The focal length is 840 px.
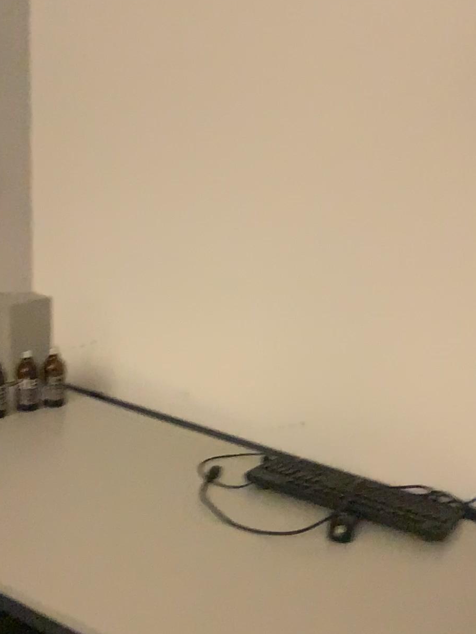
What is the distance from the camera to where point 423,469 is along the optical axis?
1.95 metres

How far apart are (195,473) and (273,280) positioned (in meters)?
0.52

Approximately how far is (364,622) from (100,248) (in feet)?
4.55

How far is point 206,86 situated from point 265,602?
1277 mm

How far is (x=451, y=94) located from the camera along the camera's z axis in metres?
1.78

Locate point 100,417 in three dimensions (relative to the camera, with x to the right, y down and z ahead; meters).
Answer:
(-0.37, 0.27, 2.25)

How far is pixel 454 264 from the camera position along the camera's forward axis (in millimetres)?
1828

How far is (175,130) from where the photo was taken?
219cm

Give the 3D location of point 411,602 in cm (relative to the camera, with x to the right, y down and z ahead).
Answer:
(30, 50, 144)

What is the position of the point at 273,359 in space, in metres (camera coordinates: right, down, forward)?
(0.09, 0.11, 2.13)

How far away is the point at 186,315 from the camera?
227 cm

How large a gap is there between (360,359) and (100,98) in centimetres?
101

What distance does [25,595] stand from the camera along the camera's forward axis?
141 centimetres

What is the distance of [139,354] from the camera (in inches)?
93.9

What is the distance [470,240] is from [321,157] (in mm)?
404

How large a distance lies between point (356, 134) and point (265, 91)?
26cm

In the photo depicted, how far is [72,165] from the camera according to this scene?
2409 millimetres

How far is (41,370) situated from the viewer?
7.45 ft
